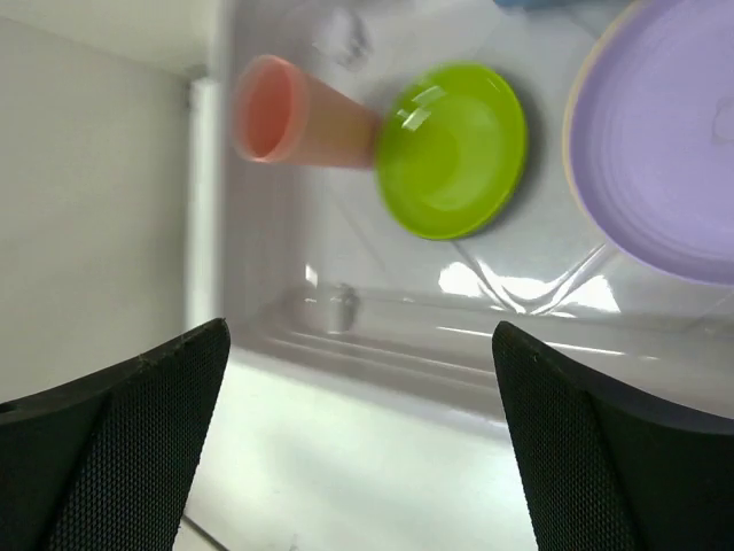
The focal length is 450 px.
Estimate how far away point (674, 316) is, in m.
0.30
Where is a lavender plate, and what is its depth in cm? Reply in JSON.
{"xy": [650, 106], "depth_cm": 30.9}
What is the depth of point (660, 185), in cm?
30.6
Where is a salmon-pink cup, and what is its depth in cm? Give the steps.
Pixel: (276, 106)
Edge pixels: (233, 106), (378, 116)
Size in pixels = sqrt((378 - 233)**2 + (116 - 106)**2) = 145 px
Physical size ~ 14.0 cm
Depth = focal length * physical size / size in pixels = 450 * 14.0 / 145 = 43.4 cm
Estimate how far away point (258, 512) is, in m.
0.60
